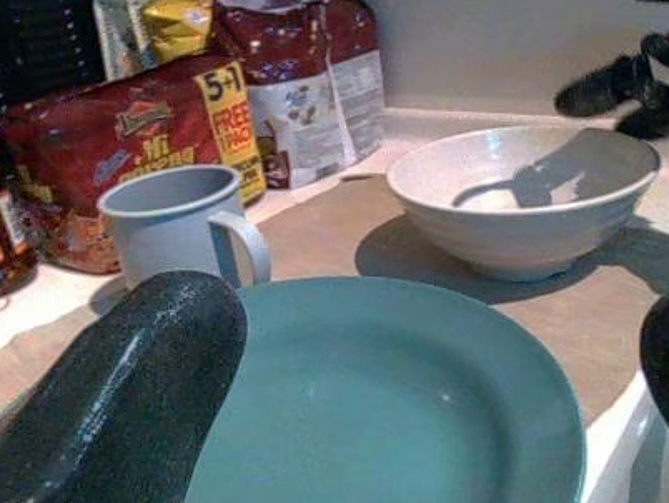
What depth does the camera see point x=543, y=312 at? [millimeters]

365 mm

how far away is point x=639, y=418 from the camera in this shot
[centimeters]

30.2 cm

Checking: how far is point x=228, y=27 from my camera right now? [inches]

23.1 in

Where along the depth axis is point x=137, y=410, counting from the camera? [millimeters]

71 mm

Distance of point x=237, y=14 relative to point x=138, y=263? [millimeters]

288 mm

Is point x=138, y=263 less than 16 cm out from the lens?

No

